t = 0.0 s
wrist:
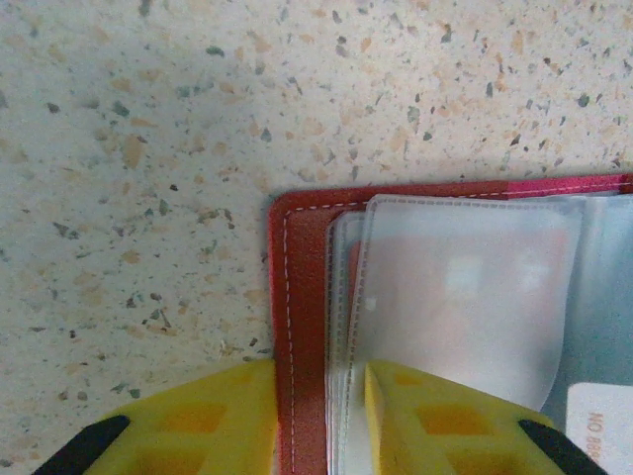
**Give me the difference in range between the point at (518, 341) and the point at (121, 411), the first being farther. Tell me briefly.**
1.4 in farther.

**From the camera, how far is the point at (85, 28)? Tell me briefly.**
About 2.4 in.

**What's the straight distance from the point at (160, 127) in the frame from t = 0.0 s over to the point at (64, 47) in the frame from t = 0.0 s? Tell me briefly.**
Straight line: 0.7 in.

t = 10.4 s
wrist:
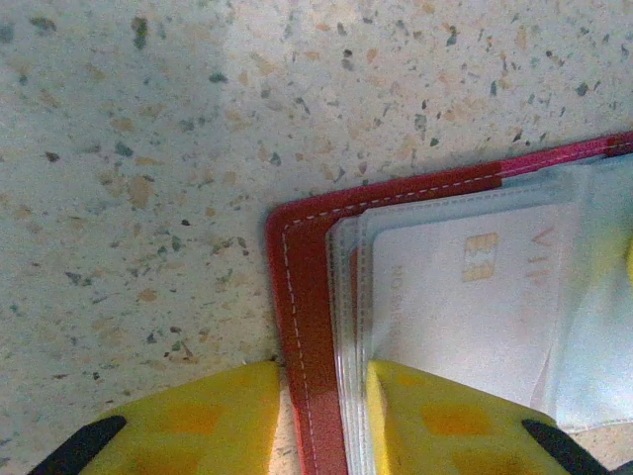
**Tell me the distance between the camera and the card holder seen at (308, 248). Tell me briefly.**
About 3.2 in.

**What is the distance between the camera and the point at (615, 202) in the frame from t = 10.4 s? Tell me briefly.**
Somewhere near 4.3 in.

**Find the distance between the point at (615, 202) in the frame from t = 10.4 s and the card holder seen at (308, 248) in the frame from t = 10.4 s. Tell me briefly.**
That's roughly 3.7 in.

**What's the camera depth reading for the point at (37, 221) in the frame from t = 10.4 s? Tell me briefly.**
That's 2.4 in.

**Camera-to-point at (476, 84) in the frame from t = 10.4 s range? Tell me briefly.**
I'd estimate 3.3 in.

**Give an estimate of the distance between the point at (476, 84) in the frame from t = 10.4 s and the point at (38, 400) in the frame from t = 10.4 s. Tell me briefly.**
Roughly 4.3 in in a straight line.

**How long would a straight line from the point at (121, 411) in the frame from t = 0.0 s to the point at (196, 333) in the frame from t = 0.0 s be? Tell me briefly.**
That's roughly 0.8 in.

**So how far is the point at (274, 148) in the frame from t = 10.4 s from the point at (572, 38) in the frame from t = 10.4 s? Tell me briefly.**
3.1 in

